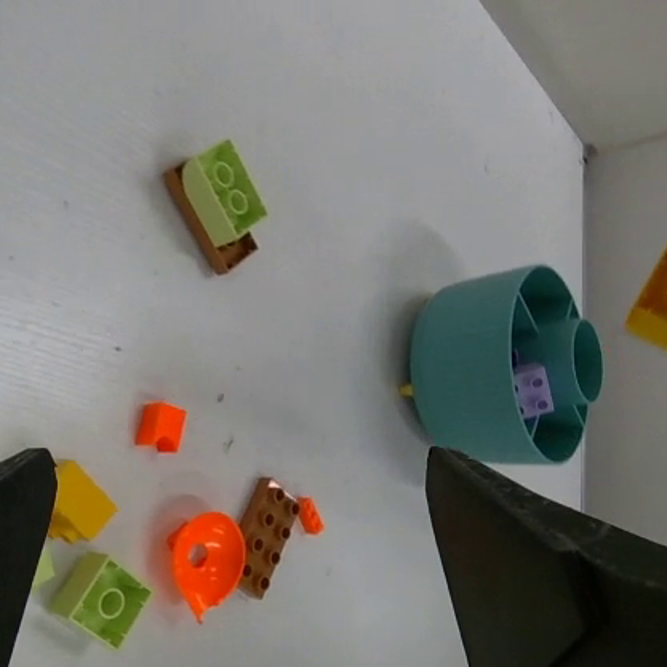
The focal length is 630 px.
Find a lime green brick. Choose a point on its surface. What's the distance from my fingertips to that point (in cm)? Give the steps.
Where the fingertips would meet: pixel (235, 461), depth ≈ 14.9 cm
Lime green brick: pixel (101, 599), depth ≈ 27.6 cm
Ahead = object depth - fingertip depth = 27.6 - 14.9 = 12.7 cm
Right of the fingertips ≈ -6.5 cm
Down from the fingertips ≈ 7.5 cm
Distance = sqrt(ahead^2 + right^2 + down^2) = sqrt(12.7^2 + (-6.5)^2 + 7.5^2) = 16.1 cm
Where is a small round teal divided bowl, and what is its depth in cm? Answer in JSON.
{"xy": [491, 320], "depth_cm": 42.4}
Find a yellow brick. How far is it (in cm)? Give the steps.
Position in the image: (83, 507)
Edges: (80, 538), (88, 476)
Size in pixels = sqrt((88 - 80)^2 + (538 - 476)^2) = 63 px
True size ≈ 2.6 cm
Depth = focal length * true size / size in pixels = 630 * 2.6 / 63 = 26.0 cm
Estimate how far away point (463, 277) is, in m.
0.56
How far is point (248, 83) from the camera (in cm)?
39.2
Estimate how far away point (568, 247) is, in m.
0.76
